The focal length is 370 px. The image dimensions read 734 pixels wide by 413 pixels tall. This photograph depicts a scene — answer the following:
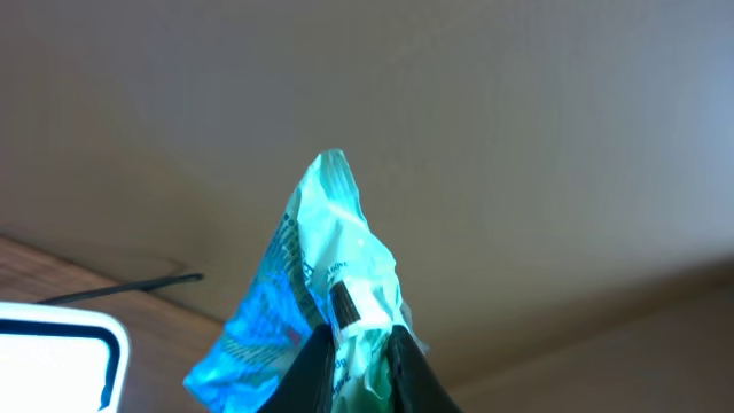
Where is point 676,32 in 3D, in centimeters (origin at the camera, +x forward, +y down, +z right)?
(22.9, -10.8, 19.4)

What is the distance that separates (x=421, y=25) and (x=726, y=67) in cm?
22.7

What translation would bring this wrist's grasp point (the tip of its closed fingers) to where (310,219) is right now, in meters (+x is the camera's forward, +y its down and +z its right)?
(0.006, -0.031, -0.014)

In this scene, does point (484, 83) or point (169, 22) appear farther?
point (484, 83)

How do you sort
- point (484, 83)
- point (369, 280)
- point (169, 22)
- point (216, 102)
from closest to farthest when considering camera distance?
point (369, 280), point (169, 22), point (216, 102), point (484, 83)

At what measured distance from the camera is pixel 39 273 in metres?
0.266

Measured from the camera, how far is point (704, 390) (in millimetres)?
559

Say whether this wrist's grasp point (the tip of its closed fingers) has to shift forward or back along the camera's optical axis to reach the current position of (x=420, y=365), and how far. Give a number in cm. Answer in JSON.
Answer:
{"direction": "back", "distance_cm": 2.5}

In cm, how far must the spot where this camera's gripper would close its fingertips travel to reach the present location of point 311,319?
1.5

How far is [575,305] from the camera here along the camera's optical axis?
0.542m

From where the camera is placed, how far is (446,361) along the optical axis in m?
0.622

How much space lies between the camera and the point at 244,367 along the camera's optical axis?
0.129m

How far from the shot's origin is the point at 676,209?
394 mm

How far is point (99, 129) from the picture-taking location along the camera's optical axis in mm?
209

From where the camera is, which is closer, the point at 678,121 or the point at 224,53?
the point at 224,53

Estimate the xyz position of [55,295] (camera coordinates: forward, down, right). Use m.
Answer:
(0.268, 0.065, -0.224)

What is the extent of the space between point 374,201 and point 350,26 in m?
0.140

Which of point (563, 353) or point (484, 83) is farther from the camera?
point (563, 353)

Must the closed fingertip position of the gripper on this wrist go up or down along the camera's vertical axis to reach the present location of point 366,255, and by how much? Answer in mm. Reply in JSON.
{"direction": "up", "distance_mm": 22}

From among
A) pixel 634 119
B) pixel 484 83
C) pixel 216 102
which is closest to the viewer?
pixel 216 102

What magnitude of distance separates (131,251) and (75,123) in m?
0.121

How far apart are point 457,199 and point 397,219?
5.4 cm

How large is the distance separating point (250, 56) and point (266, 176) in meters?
0.086

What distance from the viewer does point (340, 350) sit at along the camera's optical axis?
0.082 m

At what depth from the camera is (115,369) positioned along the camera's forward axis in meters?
0.199

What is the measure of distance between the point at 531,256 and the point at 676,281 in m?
0.326

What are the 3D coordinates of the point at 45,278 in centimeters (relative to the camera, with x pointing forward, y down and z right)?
(26.7, 5.3, -23.1)
